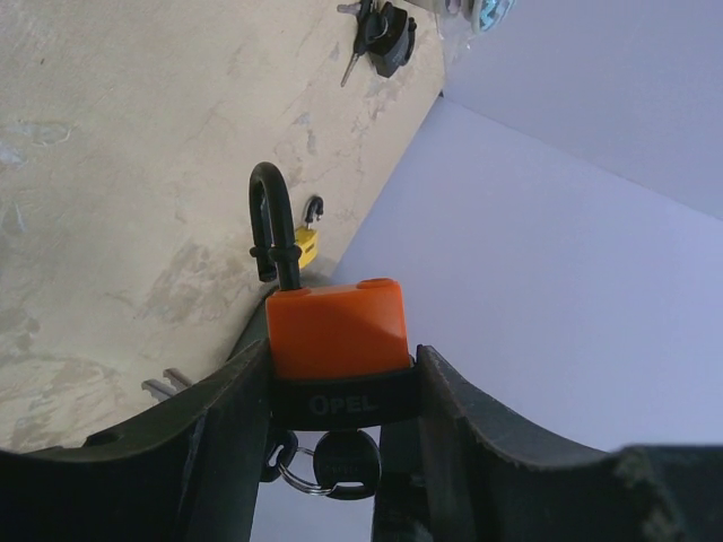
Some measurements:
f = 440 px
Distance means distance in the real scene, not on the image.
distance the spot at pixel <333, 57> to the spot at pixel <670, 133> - 451 millimetres
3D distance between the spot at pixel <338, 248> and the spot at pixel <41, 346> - 462 millimetres
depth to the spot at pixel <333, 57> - 430 millimetres
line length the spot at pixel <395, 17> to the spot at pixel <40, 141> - 366 millimetres
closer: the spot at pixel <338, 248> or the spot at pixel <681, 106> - the spot at pixel <681, 106>
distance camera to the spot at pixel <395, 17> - 462 millimetres
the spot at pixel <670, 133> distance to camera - 568 millimetres
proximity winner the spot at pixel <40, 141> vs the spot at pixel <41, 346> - the spot at pixel <40, 141>
